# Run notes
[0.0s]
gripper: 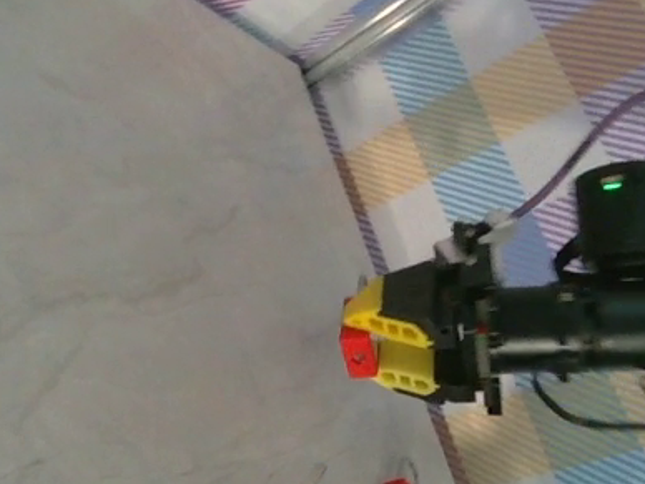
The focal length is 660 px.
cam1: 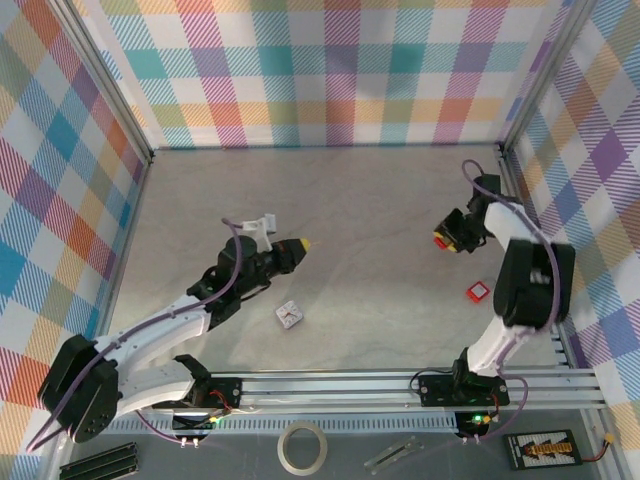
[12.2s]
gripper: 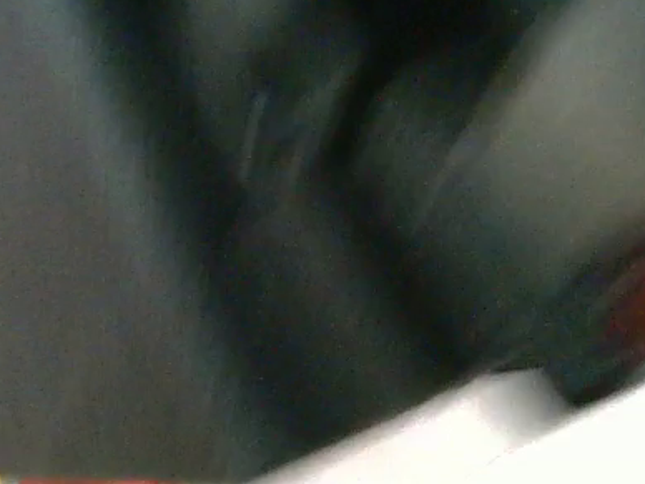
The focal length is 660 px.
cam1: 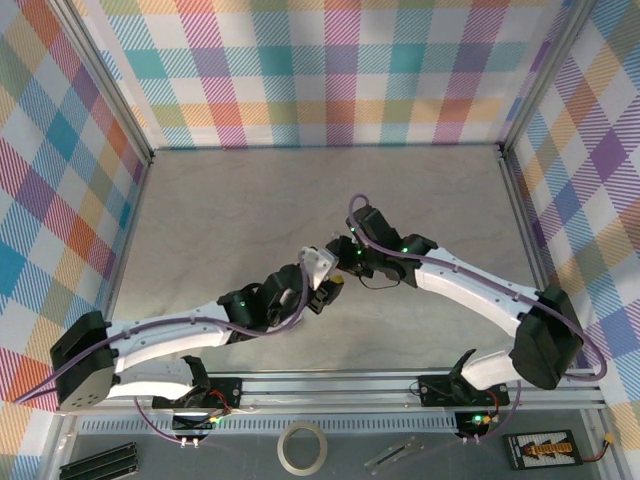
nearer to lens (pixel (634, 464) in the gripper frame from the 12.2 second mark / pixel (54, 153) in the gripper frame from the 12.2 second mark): pixel (54, 153) in the gripper frame from the 12.2 second mark
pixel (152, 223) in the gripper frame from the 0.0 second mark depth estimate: 431 mm
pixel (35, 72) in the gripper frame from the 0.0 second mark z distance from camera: 400 mm
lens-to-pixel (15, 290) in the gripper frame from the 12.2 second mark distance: 59 mm
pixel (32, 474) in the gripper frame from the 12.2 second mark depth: 59 mm
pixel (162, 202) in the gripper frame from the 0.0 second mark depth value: 452 mm
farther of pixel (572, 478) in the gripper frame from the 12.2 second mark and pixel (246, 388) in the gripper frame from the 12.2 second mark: pixel (572, 478) in the gripper frame from the 12.2 second mark
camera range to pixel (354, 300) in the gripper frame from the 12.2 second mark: 48 mm
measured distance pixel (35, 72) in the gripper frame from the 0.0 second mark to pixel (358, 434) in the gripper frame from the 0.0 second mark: 366 mm
